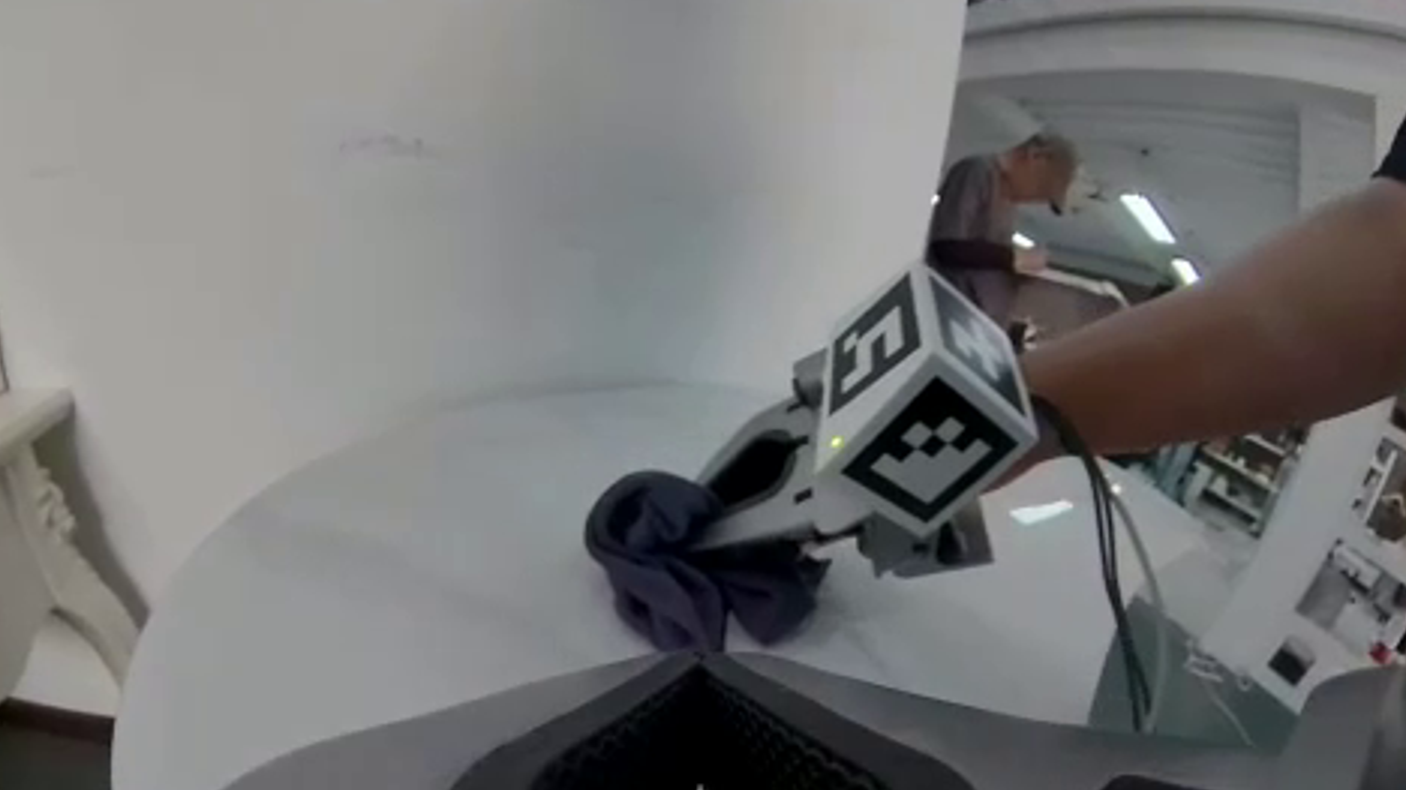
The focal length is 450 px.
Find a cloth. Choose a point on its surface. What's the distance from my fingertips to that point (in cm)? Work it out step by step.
Where the fingertips would meet: at (719, 639), depth ≈ 11.0 cm
Cloth: at (680, 599), depth ≈ 23.1 cm
Ahead = object depth − fingertip depth = 23.1 − 11.0 = 12.1 cm
Right of the fingertips ≈ -1.2 cm
Down from the fingertips ≈ 3.6 cm
Distance = √(ahead² + right² + down²) = √(12.1² + (-1.2)² + 3.6²) = 12.7 cm
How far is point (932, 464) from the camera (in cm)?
15.9
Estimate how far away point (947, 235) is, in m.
1.19
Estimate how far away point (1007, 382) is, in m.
0.16
